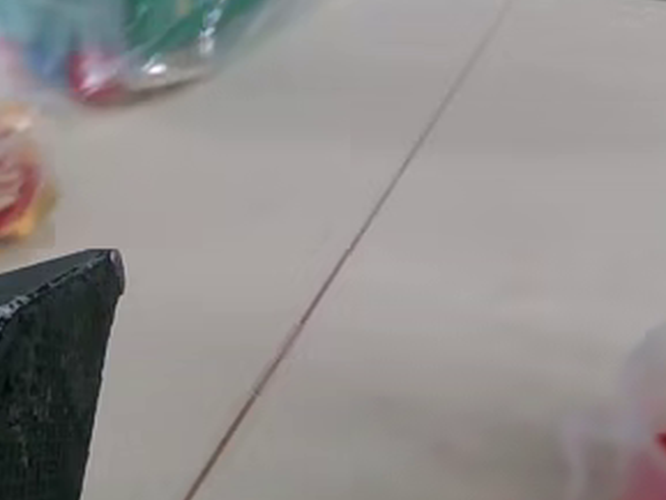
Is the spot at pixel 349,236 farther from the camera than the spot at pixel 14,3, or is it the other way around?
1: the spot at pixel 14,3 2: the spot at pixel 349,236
1
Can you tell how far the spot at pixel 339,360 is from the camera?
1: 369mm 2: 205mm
1
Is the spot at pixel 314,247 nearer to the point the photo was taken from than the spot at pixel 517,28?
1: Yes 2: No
1
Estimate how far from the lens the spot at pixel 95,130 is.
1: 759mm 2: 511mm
2
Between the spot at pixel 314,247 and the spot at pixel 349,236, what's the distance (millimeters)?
18mm
